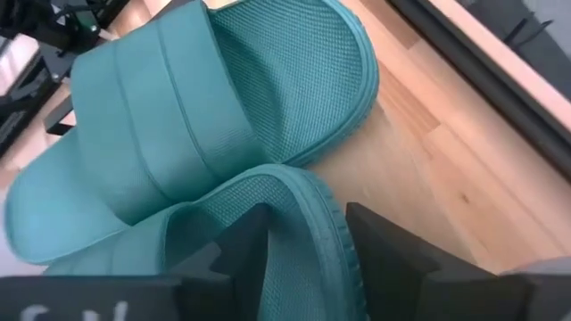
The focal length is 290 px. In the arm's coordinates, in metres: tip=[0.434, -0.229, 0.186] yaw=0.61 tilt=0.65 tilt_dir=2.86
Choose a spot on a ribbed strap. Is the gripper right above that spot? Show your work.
Ribbed strap: pixel (169, 142)
Going straight down, the gripper lands at: (310, 212)
Gap right in the picture ≈ -0.058 m
Gap up in the picture ≈ 0.029 m
Picture right, in the arm's axes = (cos(yaw), sin(yaw)) = (cos(0.61), sin(0.61)) = (0.820, 0.573)
Picture up, in the arm's axes = (-sin(yaw), cos(yaw)) = (-0.573, 0.820)
Move = gap right * picture right + gap up * picture up = -0.058 * (0.820, 0.573) + 0.029 * (-0.573, 0.820) = (-0.064, -0.009) m
Goal = tip + move = (0.434, -0.229) + (-0.064, -0.009) = (0.370, -0.238) m
Length of the move = sqrt((-0.064)^2 + (-0.009)^2) = 0.065 m
Lined up (within 0.02 m)? 0.065 >= 0.02, so no
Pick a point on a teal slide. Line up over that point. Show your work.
Teal slide: pixel (230, 90)
Going straight down, the gripper lands at: (310, 212)
Gap right in the picture ≈ -0.032 m
Gap up in the picture ≈ 0.050 m
Picture right, in the arm's axes = (cos(yaw), sin(yaw)) = (cos(0.61), sin(0.61)) = (0.820, 0.573)
Picture up, in the arm's axes = (-sin(yaw), cos(yaw)) = (-0.573, 0.820)
Move = gap right * picture right + gap up * picture up = -0.032 * (0.820, 0.573) + 0.050 * (-0.573, 0.820) = (-0.055, 0.023) m
Goal = tip + move = (0.434, -0.229) + (-0.055, 0.023) = (0.379, -0.206) m
Length of the move = sqrt((-0.055)^2 + 0.023^2) = 0.060 m
Lined up before the move (within 0.02 m)? 0.060 >= 0.02, so no
